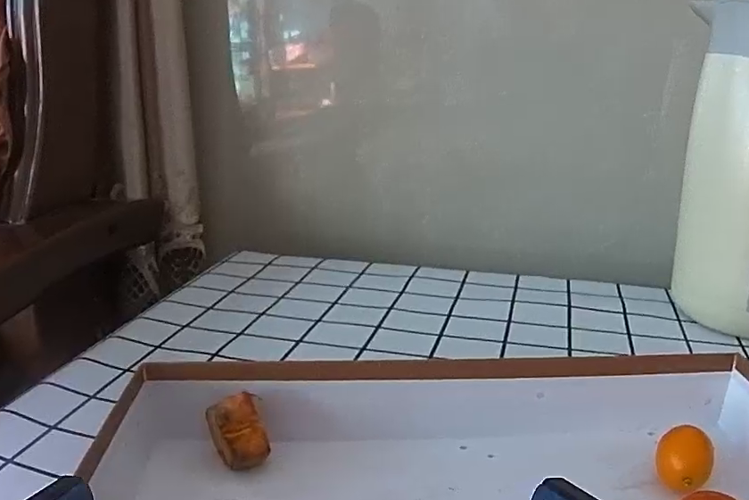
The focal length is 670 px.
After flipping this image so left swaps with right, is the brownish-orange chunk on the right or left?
right
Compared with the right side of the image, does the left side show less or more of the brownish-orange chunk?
more
